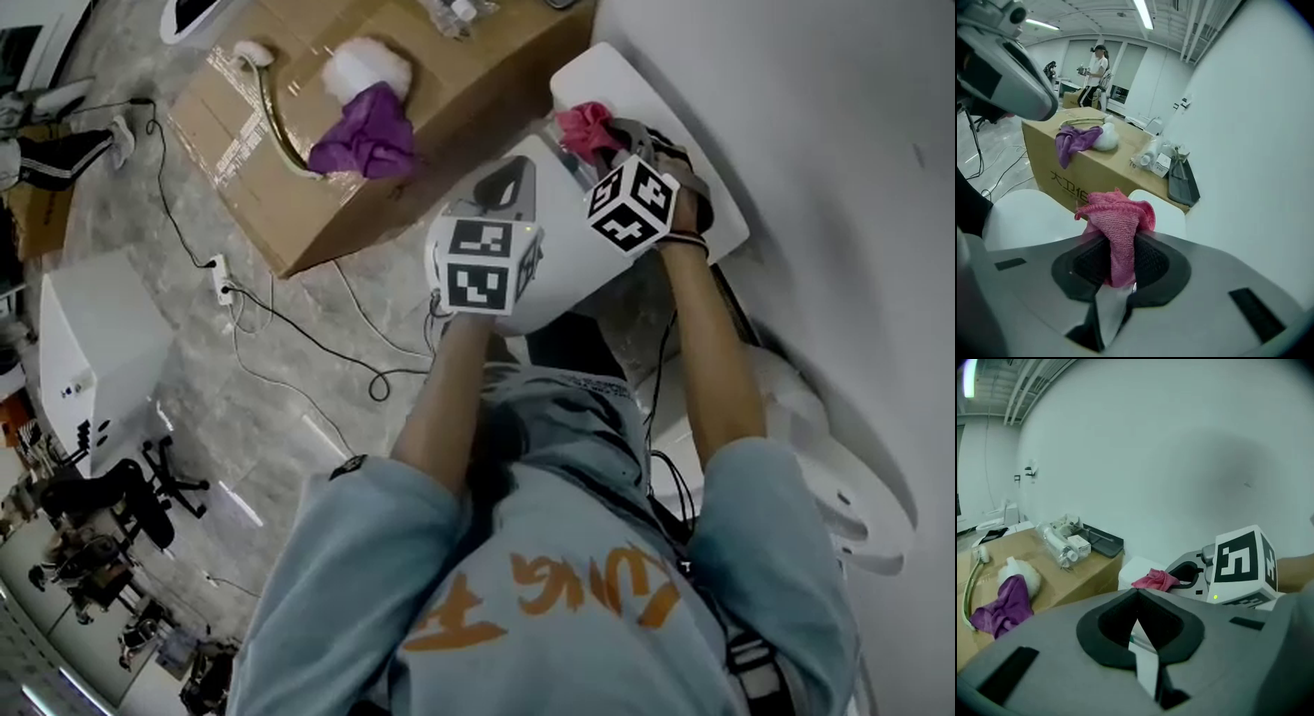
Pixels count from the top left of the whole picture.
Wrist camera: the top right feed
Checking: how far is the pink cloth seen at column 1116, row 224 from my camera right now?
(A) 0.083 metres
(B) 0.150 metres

(A) 0.083 metres

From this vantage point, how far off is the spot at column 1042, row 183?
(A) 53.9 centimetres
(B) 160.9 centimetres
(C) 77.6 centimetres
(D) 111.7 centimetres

(A) 53.9 centimetres

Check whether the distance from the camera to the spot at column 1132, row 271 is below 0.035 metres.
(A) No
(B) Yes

(A) No

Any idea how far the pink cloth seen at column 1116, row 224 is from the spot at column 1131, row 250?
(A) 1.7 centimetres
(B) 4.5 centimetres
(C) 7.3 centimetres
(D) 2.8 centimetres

(D) 2.8 centimetres

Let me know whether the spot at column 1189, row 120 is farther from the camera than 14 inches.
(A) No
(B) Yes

(B) Yes

